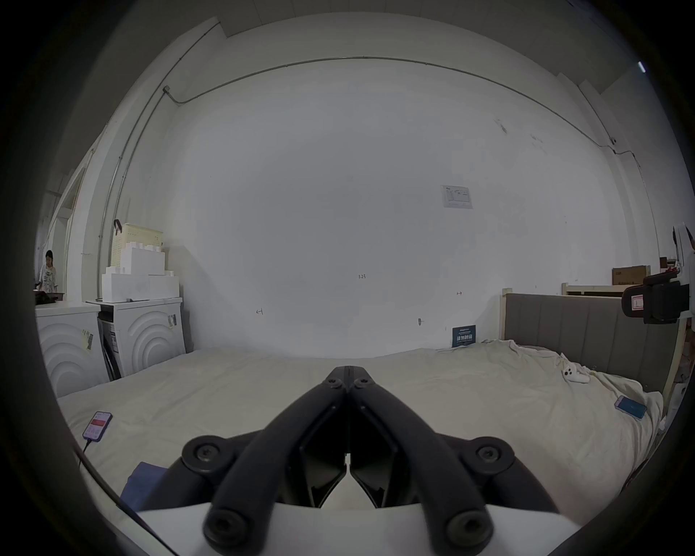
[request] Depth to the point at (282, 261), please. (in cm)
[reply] 119.5 cm.
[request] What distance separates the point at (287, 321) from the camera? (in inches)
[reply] Its depth is about 46.5 in.
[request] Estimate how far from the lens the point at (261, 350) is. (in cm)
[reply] Maybe 117.6 cm.
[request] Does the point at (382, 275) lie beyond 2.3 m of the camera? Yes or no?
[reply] No.
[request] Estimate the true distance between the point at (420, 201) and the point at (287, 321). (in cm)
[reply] They're about 110.8 cm apart.
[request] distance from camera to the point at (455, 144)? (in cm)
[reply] Looks like 119.4 cm.
